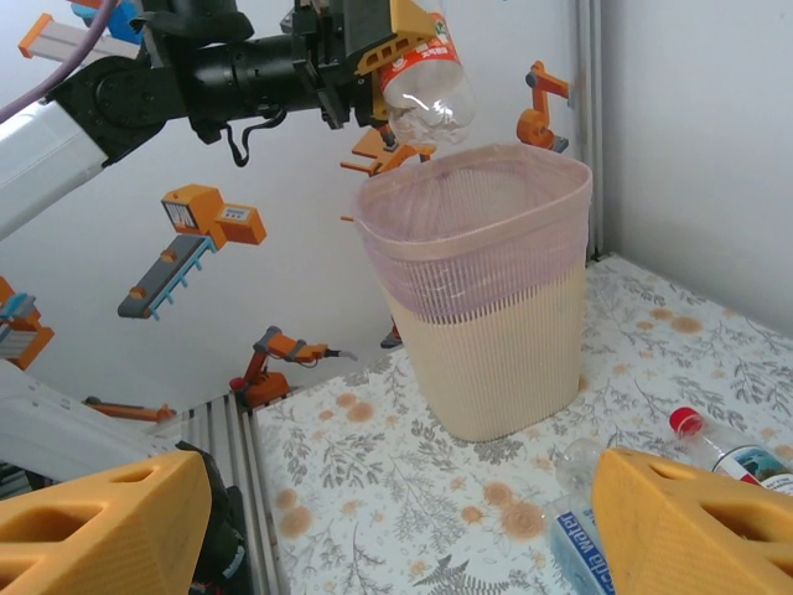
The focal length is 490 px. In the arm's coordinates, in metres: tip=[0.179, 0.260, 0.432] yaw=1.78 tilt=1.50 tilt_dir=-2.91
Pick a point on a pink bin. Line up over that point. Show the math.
Pink bin: pixel (477, 286)
Spot straight below the gripper: below the picture
Error right in the picture ~ 0.041 m
Error up in the picture ~ 0.348 m
Picture right, in the arm's axes = (cos(yaw), sin(yaw)) = (cos(1.78), sin(1.78)) = (-0.208, 0.978)
Picture up, in the arm's axes = (-sin(yaw), cos(yaw)) = (-0.978, -0.208)
Move = error right * picture right + error up * picture up = 0.041 * (-0.208, 0.978) + 0.348 * (-0.978, -0.208) = (-0.349, -0.032) m
New position = tip + move = (0.179, 0.260) + (-0.349, -0.032) = (-0.170, 0.228) m
Length of the move = sqrt((-0.349)**2 + (-0.032)**2) = 0.350 m
Already lined up (within 0.02 m)? 0.350 >= 0.02, so no
